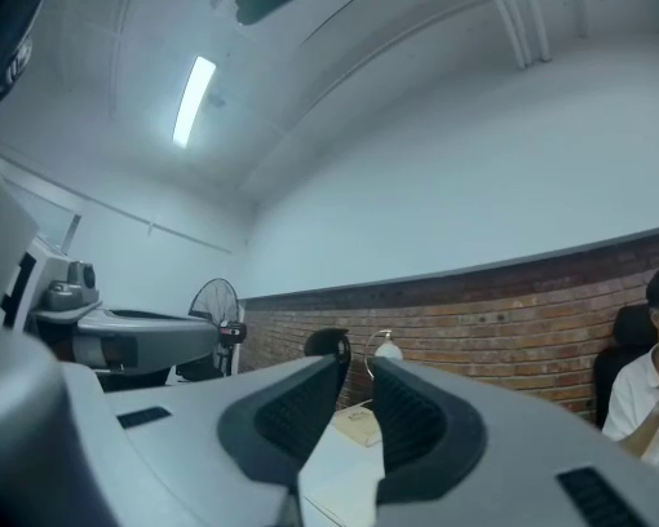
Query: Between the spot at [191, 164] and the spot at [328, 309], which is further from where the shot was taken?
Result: Farther: the spot at [191, 164]
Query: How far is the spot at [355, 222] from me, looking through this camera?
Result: Its depth is about 1.36 metres.
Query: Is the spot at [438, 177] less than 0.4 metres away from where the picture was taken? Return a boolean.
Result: false
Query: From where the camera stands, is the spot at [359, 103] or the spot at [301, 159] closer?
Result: The spot at [359, 103] is in front.
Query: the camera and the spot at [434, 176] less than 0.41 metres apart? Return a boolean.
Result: false
